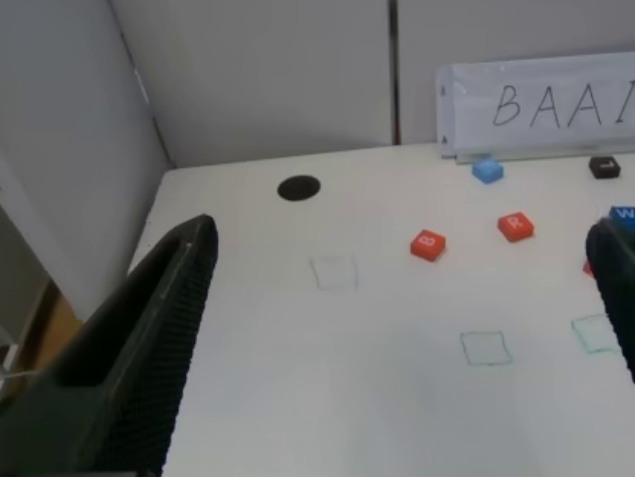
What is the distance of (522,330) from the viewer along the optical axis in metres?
0.458

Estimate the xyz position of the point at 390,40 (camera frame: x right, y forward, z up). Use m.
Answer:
(0.096, 0.642, 0.258)

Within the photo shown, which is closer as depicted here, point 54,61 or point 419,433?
point 419,433

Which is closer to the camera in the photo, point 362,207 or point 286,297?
point 286,297

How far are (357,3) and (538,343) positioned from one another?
0.452 m

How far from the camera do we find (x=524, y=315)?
0.470 meters

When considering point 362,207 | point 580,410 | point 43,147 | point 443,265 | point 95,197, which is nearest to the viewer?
point 580,410

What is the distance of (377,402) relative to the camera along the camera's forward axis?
42.4cm

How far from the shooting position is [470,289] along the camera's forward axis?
50.5cm

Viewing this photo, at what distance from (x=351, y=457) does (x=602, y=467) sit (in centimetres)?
19.4

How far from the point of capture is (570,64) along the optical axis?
2.071 ft

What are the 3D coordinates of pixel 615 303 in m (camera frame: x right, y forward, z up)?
(0.067, 0.104, -0.015)

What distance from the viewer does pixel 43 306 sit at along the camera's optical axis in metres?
1.588

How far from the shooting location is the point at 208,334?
1.671ft

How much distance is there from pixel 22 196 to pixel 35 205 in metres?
0.015

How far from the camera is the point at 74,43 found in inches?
21.73

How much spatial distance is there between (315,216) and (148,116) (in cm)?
29.9

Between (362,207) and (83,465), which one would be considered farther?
(362,207)

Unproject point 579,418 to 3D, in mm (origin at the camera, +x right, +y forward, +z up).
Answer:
(217, 386, -149)

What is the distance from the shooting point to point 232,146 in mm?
773

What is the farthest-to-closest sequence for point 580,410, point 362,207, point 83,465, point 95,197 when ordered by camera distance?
1. point 362,207
2. point 95,197
3. point 580,410
4. point 83,465

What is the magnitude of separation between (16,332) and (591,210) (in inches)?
56.58

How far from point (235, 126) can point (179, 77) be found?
102 millimetres
